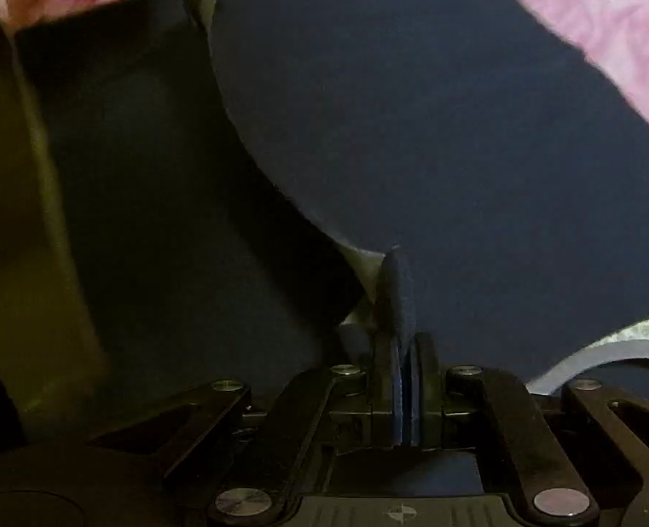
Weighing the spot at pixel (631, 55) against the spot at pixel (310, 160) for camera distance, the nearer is the spot at pixel (310, 160).
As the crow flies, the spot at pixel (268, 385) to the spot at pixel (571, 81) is 26.4 cm.
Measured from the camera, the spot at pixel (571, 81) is 31.4 cm away.
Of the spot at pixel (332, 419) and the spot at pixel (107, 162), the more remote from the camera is the spot at pixel (107, 162).
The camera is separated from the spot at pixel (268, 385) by 25.3 cm.
